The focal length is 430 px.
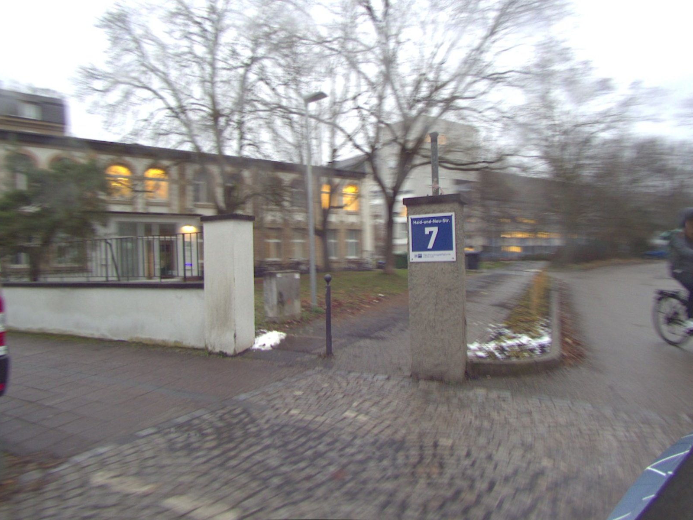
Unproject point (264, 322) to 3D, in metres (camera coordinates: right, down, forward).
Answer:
(-1.54, 1.11, 7.96)

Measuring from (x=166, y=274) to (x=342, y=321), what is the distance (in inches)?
132

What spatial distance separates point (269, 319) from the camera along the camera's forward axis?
8075 millimetres

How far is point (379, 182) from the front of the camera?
19.0 meters

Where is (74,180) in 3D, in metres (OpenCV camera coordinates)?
(-10.94, -3.07, 16.50)

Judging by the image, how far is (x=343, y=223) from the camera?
111 feet

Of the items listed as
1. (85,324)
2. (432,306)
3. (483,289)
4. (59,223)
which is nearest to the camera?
(432,306)

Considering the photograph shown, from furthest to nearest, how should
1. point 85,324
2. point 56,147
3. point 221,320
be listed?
point 56,147, point 85,324, point 221,320

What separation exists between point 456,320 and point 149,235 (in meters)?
19.9

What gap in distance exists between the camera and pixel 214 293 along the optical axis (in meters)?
6.07

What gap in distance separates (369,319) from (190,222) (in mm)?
18852

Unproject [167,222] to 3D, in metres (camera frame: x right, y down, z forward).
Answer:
(-10.16, -2.07, 23.68)

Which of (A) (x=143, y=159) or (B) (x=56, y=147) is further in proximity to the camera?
(A) (x=143, y=159)

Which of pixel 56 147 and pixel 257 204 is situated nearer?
pixel 56 147

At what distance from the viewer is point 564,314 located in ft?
27.4

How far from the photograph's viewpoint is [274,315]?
8.04 m

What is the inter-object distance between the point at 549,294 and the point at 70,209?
17157mm

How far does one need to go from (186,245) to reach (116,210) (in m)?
18.0

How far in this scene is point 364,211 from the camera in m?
35.0

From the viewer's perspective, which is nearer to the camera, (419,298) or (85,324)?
(419,298)

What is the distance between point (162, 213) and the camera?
23.1 m

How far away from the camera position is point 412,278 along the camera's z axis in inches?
189

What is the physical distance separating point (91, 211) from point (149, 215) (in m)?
6.52
